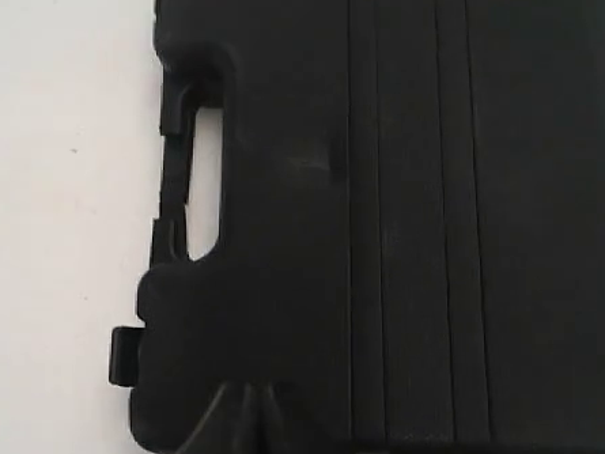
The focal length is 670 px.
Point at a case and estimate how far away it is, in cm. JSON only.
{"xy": [426, 189], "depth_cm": 28.3}
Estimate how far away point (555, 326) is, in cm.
25.8
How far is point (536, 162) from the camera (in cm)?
27.6
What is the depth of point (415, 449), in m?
0.259
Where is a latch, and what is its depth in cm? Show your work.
Pixel: (124, 356)
Edges: (120, 386), (128, 327)
Span in pixels = √((128 - 120)² + (386 - 327)²) = 60 px
True span ≈ 2.8 cm
Distance from the camera = focal length × true span / span in pixels = 670 × 2.8 / 60 = 31.3 cm
